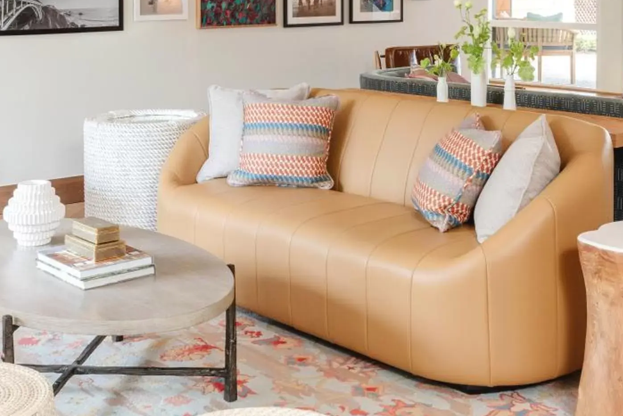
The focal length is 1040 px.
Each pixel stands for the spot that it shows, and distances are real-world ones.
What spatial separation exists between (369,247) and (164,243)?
0.76 meters

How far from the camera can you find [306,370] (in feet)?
12.4

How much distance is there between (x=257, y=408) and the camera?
244 centimetres

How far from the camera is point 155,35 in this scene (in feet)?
22.8

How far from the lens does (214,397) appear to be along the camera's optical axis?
3.54 meters

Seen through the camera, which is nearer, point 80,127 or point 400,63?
point 80,127

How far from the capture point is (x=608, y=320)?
306 centimetres

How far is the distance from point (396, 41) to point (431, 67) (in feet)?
12.2

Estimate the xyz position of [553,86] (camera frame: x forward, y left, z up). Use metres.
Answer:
(11.50, -2.72, 1.36)

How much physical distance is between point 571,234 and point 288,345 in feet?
3.98

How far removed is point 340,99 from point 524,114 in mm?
1121

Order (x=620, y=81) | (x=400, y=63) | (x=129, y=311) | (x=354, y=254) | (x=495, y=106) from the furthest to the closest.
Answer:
(x=620, y=81) → (x=400, y=63) → (x=495, y=106) → (x=354, y=254) → (x=129, y=311)

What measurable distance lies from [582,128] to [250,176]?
152 centimetres

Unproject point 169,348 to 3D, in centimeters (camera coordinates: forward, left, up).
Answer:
(401, 53, -53)

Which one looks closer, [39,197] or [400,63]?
[39,197]

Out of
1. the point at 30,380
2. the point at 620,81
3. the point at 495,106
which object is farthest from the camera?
the point at 620,81

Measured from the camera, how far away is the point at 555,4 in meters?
11.5

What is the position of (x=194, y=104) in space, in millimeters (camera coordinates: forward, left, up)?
(7235, 805, 720)

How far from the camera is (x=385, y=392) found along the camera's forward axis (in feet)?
11.7

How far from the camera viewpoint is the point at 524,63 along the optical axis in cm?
431

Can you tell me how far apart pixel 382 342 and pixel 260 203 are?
929 millimetres

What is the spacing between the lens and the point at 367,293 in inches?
144

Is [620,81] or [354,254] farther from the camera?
[620,81]
